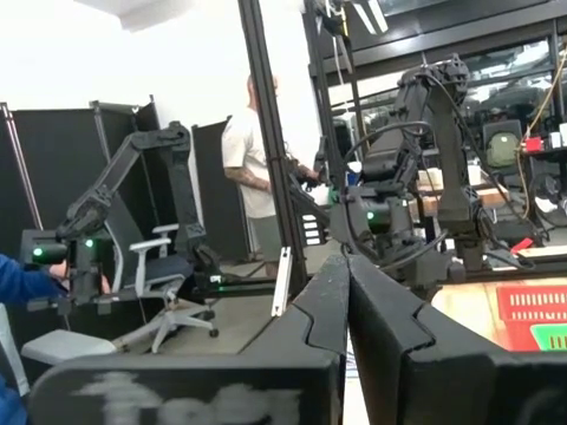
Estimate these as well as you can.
**Question:** How far is point (444, 259) from where the picture was taken?
**Answer:** roughly 0.51 m

**Question:** How far is point (176, 67) from where the picture was taken?
**Answer:** roughly 3.78 m

**Question:** How far is point (385, 339) from where the picture was taken?
**Answer:** roughly 0.07 m

**Question:** How far is point (80, 322) from where the picture was taken?
**Answer:** roughly 2.86 m

**Question:** How far is point (523, 126) from where the picture was taken?
**Answer:** roughly 3.86 m

**Question:** How far is point (152, 110) from where the picture was taken?
**Answer:** roughly 3.71 m

**Question:** Distance, point (80, 322) to point (385, 339)?
**Answer:** roughly 3.23 m

**Question:** What's the camera's distance to point (160, 196)?
**Answer:** roughly 3.57 m

